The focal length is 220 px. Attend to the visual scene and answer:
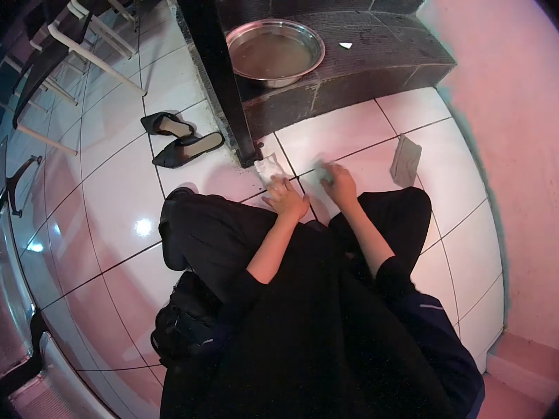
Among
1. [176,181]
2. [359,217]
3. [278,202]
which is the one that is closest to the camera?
[359,217]

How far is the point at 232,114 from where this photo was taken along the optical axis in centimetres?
35.0

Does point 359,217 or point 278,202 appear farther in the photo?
point 278,202

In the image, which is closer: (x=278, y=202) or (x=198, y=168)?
(x=278, y=202)

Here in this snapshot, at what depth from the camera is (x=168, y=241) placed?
1.786 ft

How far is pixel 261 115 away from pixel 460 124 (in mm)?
857

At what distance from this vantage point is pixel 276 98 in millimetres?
475

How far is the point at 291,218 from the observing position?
1.590 ft

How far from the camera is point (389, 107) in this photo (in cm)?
65.1

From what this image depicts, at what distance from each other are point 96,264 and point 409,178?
46.58 inches

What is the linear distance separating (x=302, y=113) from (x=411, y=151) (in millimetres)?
394

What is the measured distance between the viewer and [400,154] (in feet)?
2.046

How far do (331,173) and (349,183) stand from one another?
5.7cm

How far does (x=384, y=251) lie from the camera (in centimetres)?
40.1

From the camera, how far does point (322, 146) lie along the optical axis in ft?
2.073

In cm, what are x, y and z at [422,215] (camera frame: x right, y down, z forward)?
(37.8, 1.4, 47.9)

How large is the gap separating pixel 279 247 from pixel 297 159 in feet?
0.958

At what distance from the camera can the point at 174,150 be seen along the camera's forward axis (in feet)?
1.973

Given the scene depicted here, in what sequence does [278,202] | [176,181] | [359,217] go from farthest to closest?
1. [176,181]
2. [278,202]
3. [359,217]

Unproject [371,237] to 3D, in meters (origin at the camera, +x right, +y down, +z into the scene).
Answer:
(0.196, 0.059, 0.428)

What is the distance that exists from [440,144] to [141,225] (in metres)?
1.110

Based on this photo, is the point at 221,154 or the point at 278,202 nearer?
the point at 278,202

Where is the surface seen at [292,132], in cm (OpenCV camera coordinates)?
(4.0, -24.0, 64.1)
